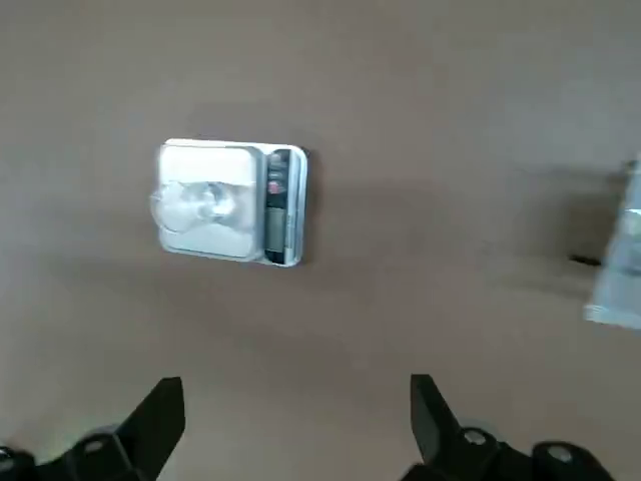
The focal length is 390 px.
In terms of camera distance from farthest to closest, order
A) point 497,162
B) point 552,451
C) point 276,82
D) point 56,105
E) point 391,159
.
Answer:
1. point 56,105
2. point 276,82
3. point 391,159
4. point 497,162
5. point 552,451

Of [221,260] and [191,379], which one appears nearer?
[221,260]

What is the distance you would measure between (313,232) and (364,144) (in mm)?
122

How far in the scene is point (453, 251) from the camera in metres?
0.430

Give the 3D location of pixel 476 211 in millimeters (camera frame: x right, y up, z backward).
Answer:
(165, 32, -414)

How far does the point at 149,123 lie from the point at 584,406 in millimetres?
637

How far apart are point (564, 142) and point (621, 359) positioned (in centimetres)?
22.8

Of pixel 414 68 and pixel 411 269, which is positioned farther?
pixel 411 269

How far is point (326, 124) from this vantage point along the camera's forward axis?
1.487 feet

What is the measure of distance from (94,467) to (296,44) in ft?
1.499

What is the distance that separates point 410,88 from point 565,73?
0.477 ft

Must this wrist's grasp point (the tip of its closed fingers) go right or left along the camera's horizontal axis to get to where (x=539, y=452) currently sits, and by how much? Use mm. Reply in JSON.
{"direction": "right", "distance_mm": 62}

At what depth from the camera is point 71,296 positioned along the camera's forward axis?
25.97 inches

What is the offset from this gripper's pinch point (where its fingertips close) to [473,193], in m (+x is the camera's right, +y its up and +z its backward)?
(0.170, 0.106, -0.256)

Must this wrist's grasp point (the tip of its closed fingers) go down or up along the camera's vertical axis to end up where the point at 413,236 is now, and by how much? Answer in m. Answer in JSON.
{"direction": "up", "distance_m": 0.060}

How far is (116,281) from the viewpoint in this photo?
61.6cm

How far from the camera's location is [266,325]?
0.532m

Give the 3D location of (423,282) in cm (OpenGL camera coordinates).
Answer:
(11.7, -4.6, -44.8)

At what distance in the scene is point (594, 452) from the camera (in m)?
0.416

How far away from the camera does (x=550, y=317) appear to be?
40.7 cm

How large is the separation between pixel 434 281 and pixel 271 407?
299mm

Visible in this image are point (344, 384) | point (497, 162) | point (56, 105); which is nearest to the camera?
point (497, 162)

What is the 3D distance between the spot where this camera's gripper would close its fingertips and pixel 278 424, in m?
0.455

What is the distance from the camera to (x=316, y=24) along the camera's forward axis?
43.6 cm

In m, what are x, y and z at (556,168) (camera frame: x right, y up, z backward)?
(0.232, 0.073, -0.381)

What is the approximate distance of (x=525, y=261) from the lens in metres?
0.406

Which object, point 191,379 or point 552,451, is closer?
point 552,451
